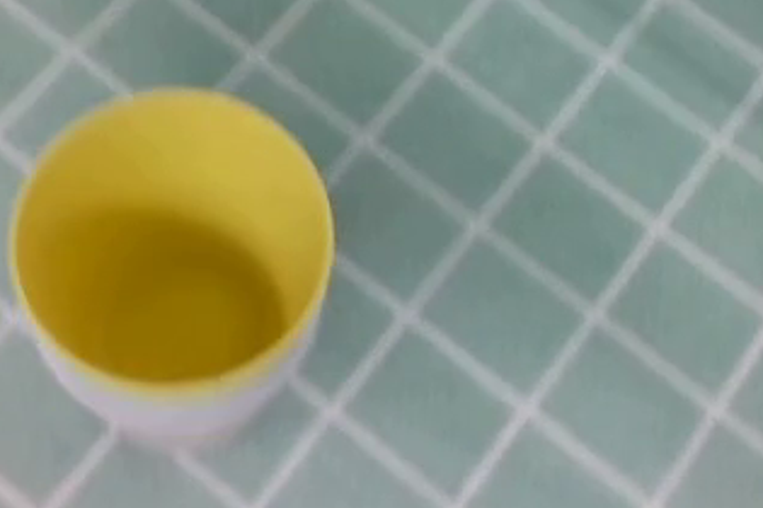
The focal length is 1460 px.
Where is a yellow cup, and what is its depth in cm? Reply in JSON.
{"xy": [173, 218], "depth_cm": 44.5}
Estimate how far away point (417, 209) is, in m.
0.487
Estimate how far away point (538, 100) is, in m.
0.508
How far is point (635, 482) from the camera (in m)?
0.459
